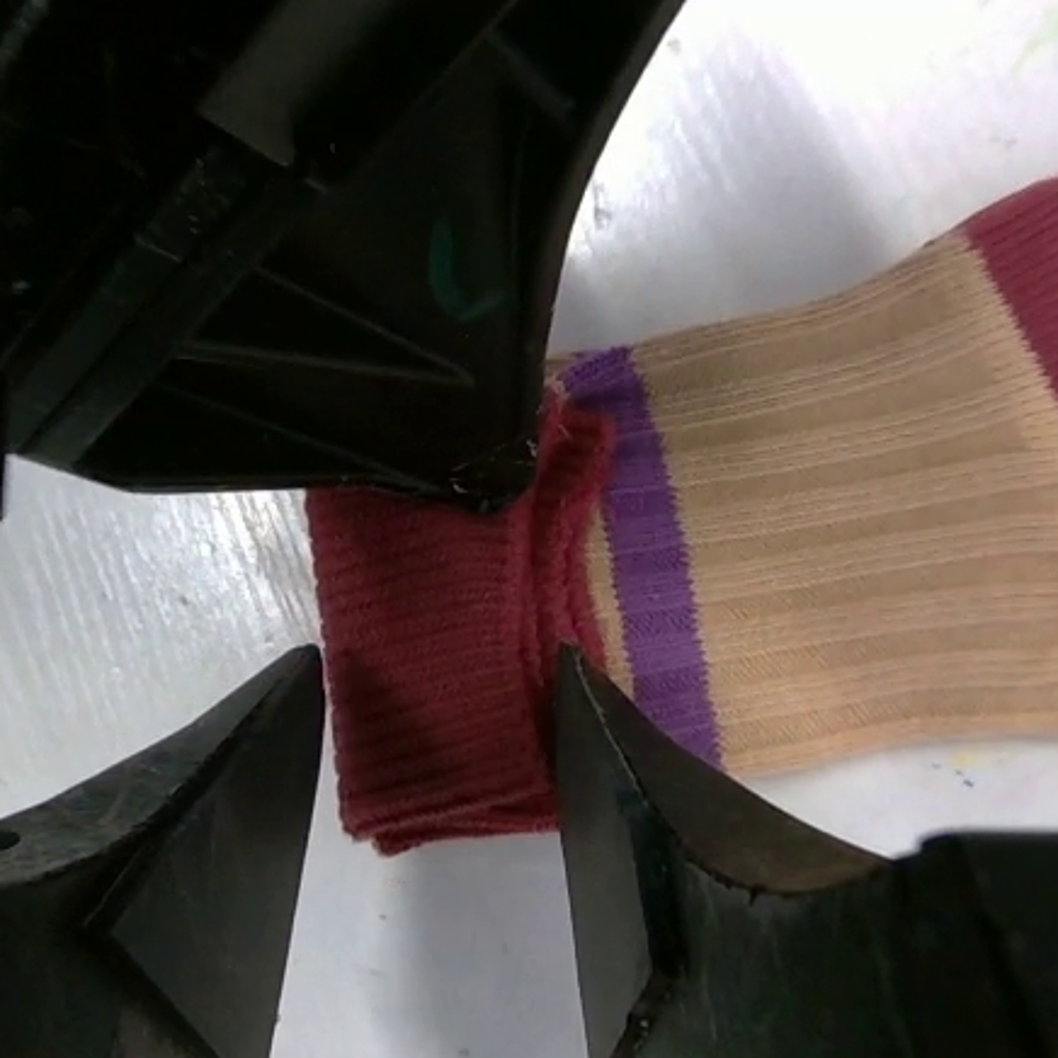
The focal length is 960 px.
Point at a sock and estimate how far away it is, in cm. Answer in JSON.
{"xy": [916, 505], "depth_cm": 15.8}
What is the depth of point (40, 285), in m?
0.070
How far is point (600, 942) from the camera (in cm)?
9.2
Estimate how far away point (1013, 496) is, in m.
0.155
